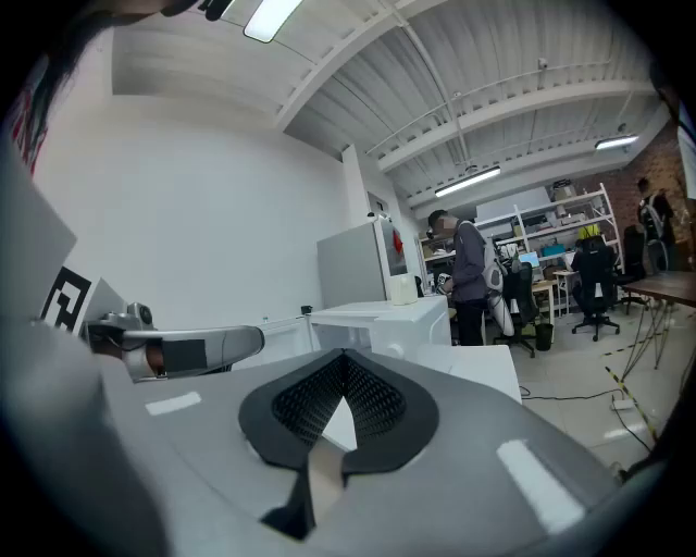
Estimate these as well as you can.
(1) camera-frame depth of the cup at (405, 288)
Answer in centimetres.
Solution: 44.9 cm
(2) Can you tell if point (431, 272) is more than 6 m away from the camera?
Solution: no
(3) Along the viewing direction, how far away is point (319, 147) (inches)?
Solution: 66.9 in
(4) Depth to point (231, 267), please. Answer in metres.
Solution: 0.875 m
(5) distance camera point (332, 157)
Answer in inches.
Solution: 71.3 in
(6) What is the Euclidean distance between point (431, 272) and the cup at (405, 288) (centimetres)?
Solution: 298.3 cm
